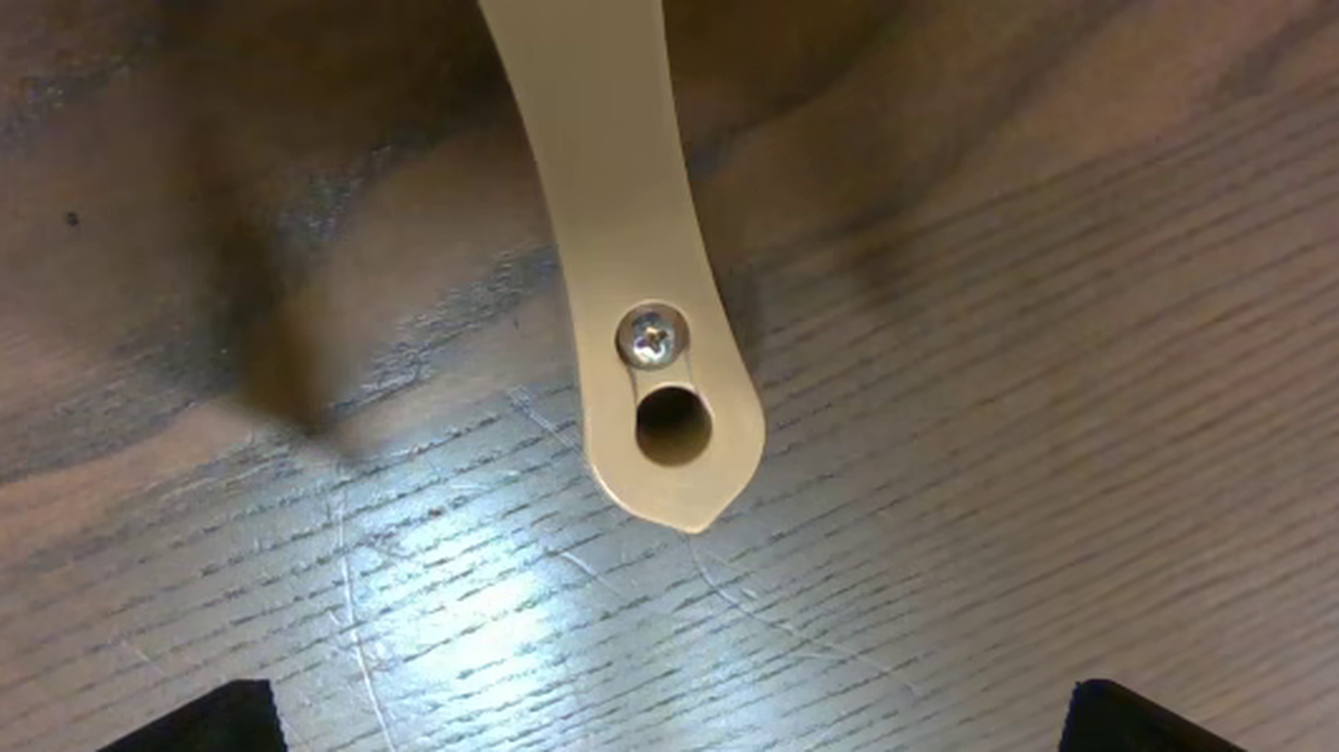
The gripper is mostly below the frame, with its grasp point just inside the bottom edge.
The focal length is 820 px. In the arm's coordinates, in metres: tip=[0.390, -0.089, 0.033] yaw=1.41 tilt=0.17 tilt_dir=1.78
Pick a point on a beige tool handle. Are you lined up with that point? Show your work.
Beige tool handle: at (675, 428)
Spot straight below the gripper: (623, 566)
Offset right in the picture ≈ 0.007 m
Offset up in the picture ≈ 0.028 m
Picture right, in the arm's axes = (cos(yaw), sin(yaw)) = (cos(1.41), sin(1.41)) = (0.160, 0.987)
Picture up, in the arm's axes = (-sin(yaw), cos(yaw)) = (-0.987, 0.160)
Move = offset right × picture right + offset up × picture up = 0.007 × (0.160, 0.987) + 0.028 × (-0.987, 0.160) = (-0.027, 0.011) m
Target = tip + move = (0.390, -0.089) + (-0.027, 0.011) = (0.363, -0.078) m
Length of the move = √((-0.027)² + 0.011²) = 0.029 m
Lined up (within 0.02 m)? 0.029 ≥ 0.02, so no
